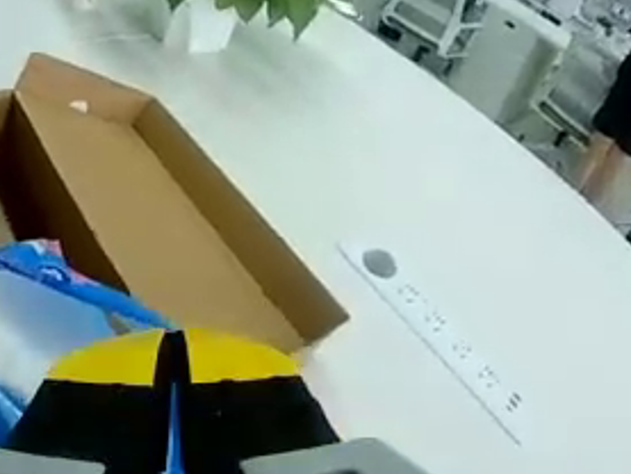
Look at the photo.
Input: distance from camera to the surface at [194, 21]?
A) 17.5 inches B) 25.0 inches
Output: B)
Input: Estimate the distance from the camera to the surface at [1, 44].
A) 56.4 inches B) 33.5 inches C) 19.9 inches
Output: C)
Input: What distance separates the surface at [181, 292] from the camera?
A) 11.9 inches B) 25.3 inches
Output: A)
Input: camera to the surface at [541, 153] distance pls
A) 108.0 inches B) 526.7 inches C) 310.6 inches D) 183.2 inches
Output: A)
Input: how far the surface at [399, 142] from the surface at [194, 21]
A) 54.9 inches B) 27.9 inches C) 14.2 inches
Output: C)
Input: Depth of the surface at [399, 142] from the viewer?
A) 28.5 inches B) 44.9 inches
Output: A)
